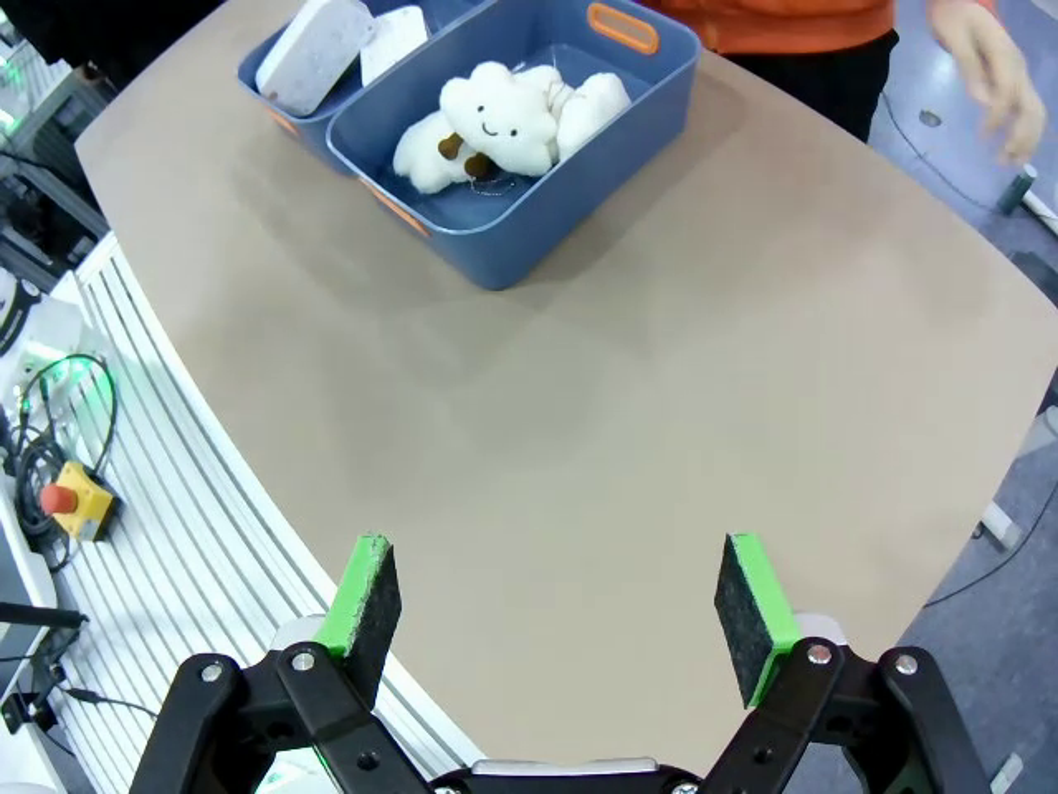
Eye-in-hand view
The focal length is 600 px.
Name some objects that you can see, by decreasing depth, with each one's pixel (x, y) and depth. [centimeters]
- white cloud plush toy: [430, 154]; 47.1 cm
- white cloud plush toy: [604, 96]; 44.2 cm
- white cloud plush toy: [500, 116]; 44.1 cm
- blue plastic bin: [495, 242]; 40.1 cm

